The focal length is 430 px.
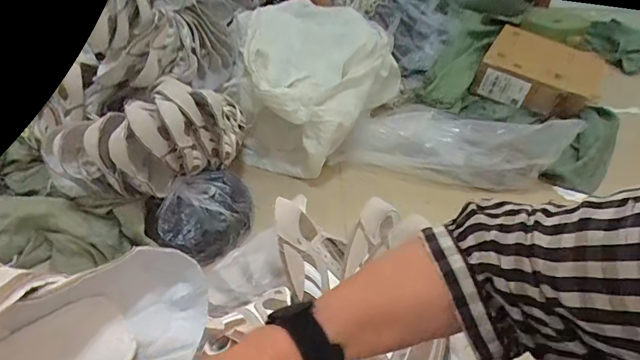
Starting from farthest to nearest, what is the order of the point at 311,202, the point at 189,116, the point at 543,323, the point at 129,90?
1. the point at 311,202
2. the point at 129,90
3. the point at 189,116
4. the point at 543,323

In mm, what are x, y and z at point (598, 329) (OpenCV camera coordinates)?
(156, 84, 240)

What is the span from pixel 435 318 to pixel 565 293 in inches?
3.48

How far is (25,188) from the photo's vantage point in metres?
1.132

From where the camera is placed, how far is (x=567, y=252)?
250 mm

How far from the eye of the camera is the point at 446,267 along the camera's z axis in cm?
30.8

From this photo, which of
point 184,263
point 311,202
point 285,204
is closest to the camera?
point 184,263

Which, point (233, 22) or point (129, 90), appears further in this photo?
point (233, 22)

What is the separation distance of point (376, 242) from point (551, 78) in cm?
82.3

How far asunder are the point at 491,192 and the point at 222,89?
0.807 m

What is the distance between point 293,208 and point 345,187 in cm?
53.5

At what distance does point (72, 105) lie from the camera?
1.039 meters

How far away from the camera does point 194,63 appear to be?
1.101 metres

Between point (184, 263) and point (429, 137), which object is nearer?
point (184, 263)

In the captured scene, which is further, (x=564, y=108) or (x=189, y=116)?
(x=564, y=108)

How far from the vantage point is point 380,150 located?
1.165 metres

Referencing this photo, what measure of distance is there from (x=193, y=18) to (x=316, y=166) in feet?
1.724

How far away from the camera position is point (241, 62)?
1237 mm

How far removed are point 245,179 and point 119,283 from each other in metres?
0.888

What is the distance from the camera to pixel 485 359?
31.3 centimetres

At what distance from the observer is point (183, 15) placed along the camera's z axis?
115.8 cm

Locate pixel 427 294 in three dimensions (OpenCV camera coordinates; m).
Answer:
(0.076, 0.082, 0.304)

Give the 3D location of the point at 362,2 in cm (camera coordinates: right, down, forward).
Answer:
(16.1, -67.3, 162.2)
